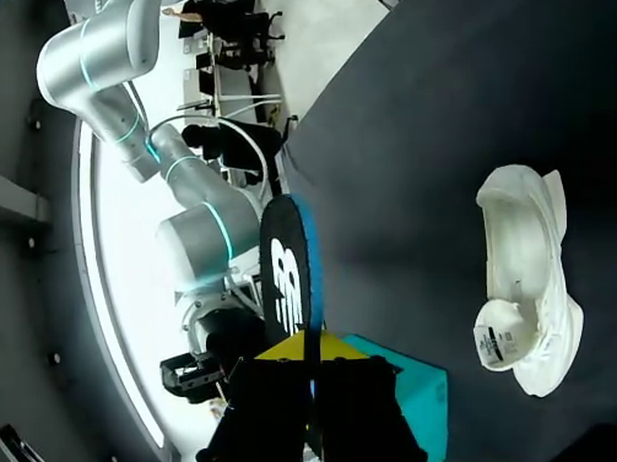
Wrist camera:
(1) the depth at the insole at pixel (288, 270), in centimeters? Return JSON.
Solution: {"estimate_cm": 12}
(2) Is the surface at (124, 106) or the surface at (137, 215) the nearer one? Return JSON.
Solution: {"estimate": "surface at (124, 106)"}
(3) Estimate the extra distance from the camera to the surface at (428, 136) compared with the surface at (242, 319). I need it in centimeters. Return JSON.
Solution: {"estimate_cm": 10}
